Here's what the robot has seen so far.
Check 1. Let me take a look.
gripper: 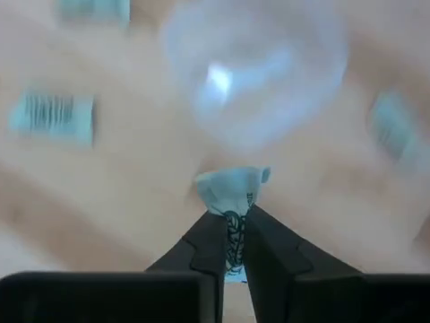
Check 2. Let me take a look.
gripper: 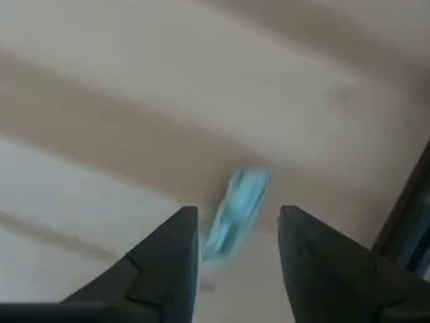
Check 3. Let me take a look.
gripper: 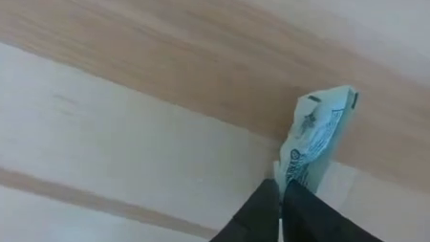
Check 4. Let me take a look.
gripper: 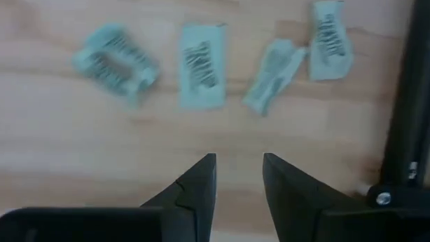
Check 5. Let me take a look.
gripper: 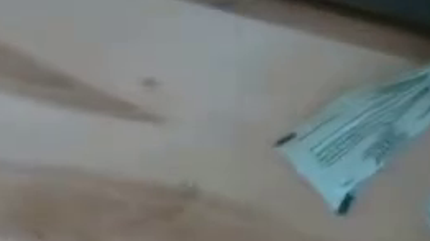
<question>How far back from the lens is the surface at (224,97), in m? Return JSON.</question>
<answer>{"answer_m": 0.174}</answer>
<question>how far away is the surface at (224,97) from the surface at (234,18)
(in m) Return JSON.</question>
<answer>{"answer_m": 0.025}</answer>
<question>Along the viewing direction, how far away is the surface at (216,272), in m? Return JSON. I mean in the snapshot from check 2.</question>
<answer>{"answer_m": 0.218}</answer>
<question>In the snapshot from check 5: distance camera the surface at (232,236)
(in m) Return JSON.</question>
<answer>{"answer_m": 0.171}</answer>
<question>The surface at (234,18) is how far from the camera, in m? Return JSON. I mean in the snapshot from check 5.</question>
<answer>{"answer_m": 0.175}</answer>
